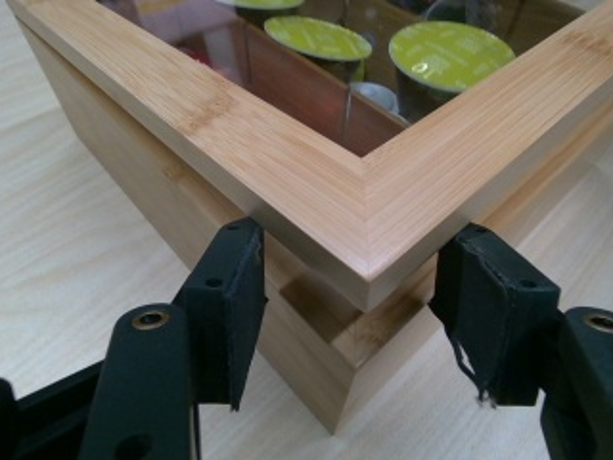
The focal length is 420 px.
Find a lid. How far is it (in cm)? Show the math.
Location: (317, 37)
Edge pixels: (264, 25), (370, 52)
Span in the image = √((370 − 264)² + (52 − 25)²) = 109 px
Actual span ≈ 5.2 cm
Depth = focal length × actual span / span in the image = 420 × 5.2 / 109 = 20.0 cm
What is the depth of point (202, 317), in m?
0.071
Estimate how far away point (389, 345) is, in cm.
9.9
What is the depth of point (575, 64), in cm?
12.3
